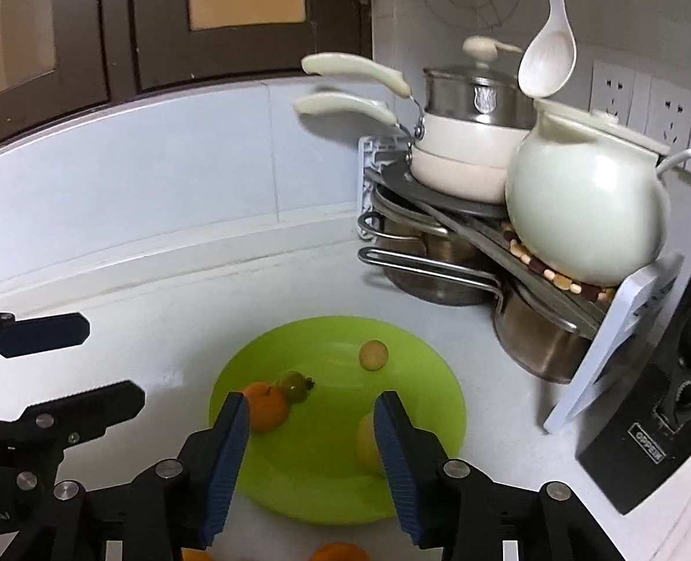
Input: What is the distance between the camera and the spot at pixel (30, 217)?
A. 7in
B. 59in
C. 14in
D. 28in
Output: C
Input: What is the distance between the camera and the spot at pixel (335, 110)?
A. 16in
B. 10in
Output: A
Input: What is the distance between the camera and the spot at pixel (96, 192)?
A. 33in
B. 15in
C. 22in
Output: B
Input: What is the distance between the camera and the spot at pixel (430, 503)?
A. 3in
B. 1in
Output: A
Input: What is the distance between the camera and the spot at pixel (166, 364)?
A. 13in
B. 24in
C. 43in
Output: A
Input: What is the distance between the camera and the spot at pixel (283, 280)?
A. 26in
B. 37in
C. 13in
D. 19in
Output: D
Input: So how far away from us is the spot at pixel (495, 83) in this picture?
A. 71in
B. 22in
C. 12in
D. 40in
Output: C
